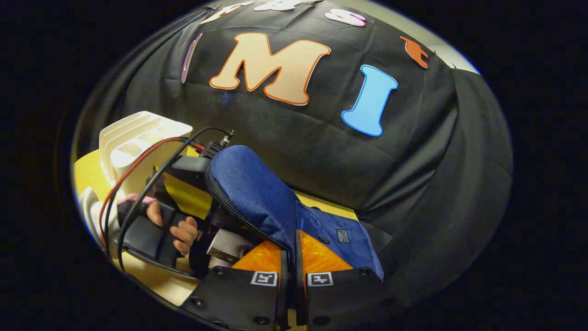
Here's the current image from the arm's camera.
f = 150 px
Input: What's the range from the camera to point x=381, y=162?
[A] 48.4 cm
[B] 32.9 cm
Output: [A] 48.4 cm
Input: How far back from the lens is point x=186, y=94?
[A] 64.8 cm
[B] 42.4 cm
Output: [B] 42.4 cm
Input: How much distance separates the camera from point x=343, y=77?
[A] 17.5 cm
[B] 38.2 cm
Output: [B] 38.2 cm
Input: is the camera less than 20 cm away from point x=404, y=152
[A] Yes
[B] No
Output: [B] No
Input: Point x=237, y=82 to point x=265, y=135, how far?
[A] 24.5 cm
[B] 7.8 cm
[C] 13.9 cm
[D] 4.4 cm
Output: [A] 24.5 cm
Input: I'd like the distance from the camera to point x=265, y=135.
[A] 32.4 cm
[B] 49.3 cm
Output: [B] 49.3 cm
